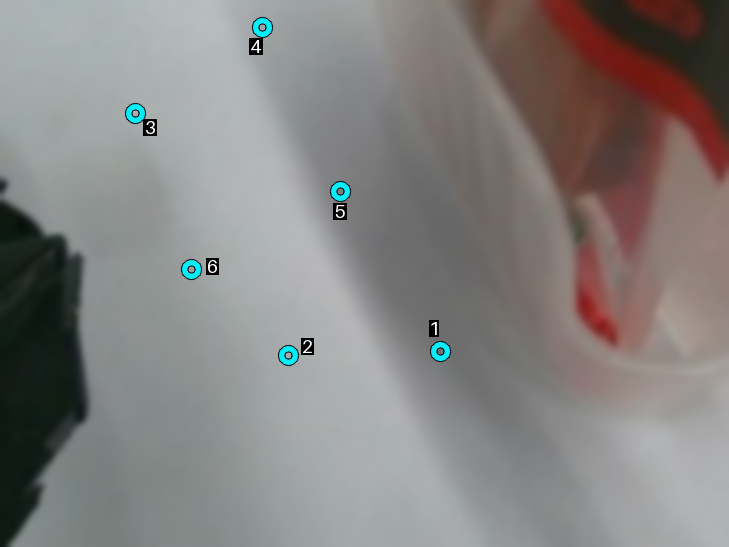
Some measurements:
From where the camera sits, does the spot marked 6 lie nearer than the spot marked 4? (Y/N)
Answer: Y
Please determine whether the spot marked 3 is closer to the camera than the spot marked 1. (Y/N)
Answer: N
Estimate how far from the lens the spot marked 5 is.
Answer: 21.9 cm
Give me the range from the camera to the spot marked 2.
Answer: 20.1 cm
